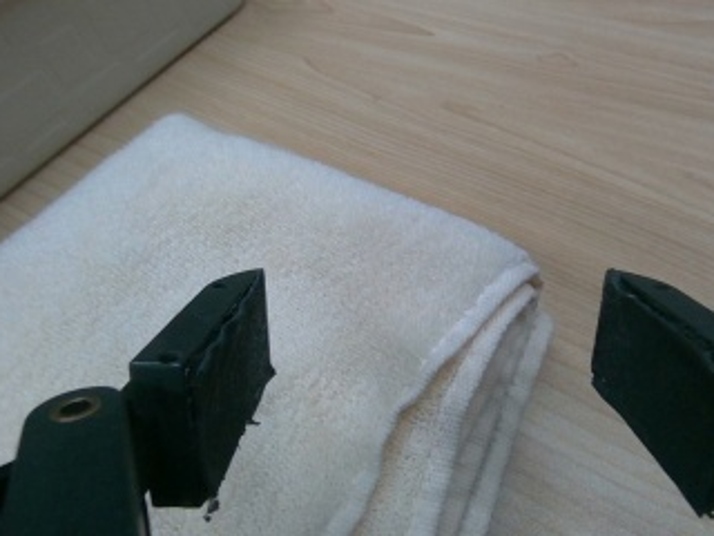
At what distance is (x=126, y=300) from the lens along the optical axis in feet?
0.448

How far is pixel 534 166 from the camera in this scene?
0.209 meters

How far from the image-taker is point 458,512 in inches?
4.62

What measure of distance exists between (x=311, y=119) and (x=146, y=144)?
0.332ft

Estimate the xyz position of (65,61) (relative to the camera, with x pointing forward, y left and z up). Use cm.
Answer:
(24.3, 14.0, 10.0)

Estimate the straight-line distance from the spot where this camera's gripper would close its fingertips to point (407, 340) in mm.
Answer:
16

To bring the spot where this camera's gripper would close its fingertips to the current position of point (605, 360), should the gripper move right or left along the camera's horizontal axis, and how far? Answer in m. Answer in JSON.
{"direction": "right", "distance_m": 0.031}

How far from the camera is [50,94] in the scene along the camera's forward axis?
0.801 ft

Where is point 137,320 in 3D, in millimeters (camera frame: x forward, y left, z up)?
(134, 59, -14)

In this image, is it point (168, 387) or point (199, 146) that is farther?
point (199, 146)

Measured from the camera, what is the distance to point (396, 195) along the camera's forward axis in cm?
14.7

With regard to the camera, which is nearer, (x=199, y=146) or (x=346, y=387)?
(x=346, y=387)

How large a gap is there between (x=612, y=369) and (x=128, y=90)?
0.285m

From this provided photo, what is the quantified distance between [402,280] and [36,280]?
102 mm

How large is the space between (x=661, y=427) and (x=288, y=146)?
204 millimetres

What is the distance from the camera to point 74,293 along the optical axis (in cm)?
13.7

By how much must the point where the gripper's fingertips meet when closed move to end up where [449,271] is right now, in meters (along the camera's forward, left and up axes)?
(0.016, -0.008, 0.008)

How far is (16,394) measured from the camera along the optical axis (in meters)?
0.125

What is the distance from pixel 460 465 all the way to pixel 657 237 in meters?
0.125

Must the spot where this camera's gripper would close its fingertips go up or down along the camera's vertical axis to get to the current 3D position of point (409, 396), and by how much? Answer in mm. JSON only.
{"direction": "down", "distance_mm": 22}

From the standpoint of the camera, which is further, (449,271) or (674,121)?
(674,121)

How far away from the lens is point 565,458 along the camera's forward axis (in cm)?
14.3

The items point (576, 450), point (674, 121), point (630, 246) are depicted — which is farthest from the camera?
point (674, 121)

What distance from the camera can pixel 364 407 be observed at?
0.120 meters

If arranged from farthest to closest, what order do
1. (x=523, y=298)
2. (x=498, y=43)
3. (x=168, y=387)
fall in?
1. (x=498, y=43)
2. (x=523, y=298)
3. (x=168, y=387)

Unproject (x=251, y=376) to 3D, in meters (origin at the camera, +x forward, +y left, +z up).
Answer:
(0.088, 0.019, -0.019)

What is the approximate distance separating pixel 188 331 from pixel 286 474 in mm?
58
